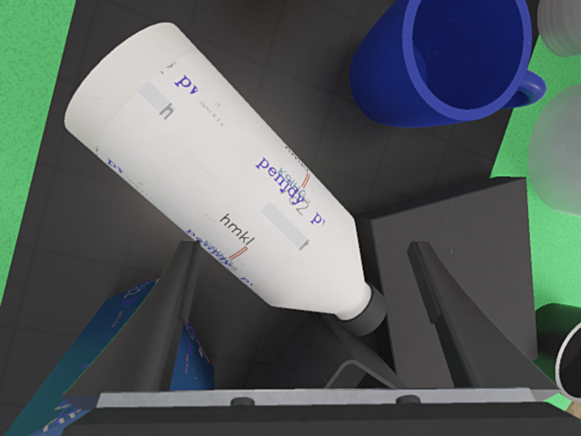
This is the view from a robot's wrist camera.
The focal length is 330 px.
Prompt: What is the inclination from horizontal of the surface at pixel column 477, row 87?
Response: 88 deg

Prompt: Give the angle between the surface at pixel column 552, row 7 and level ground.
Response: 82 deg

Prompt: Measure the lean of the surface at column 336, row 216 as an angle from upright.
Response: 44 deg

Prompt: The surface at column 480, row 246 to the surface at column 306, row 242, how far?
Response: 14 centimeters

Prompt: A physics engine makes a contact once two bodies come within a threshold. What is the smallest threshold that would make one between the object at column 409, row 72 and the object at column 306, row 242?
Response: 5 centimeters

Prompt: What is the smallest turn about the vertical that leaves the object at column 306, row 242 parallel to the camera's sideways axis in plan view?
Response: 45 deg

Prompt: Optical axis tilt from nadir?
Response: 17 deg

